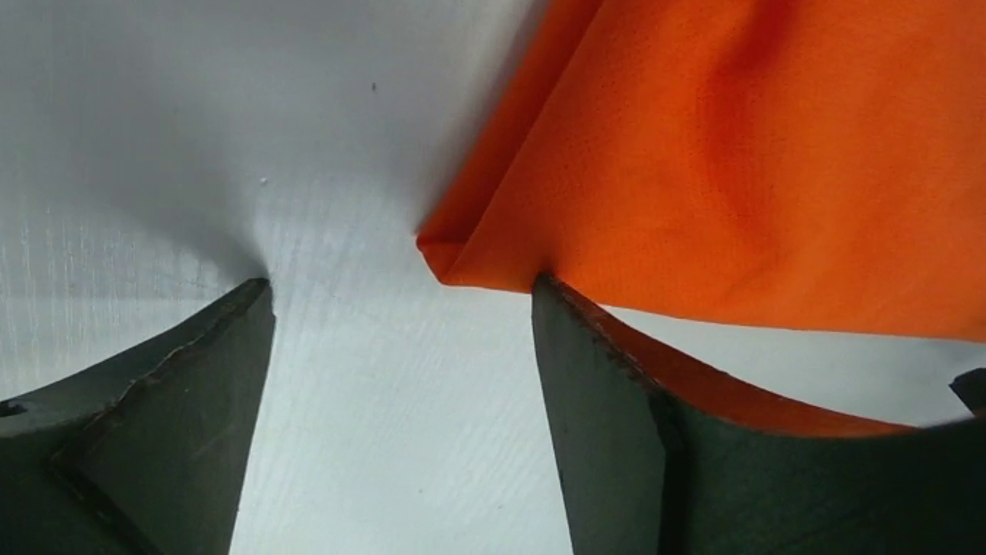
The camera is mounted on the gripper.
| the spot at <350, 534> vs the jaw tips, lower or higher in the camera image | lower |
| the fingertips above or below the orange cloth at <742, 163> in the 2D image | below |
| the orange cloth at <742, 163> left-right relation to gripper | right |
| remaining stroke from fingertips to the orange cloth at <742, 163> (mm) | 25 |
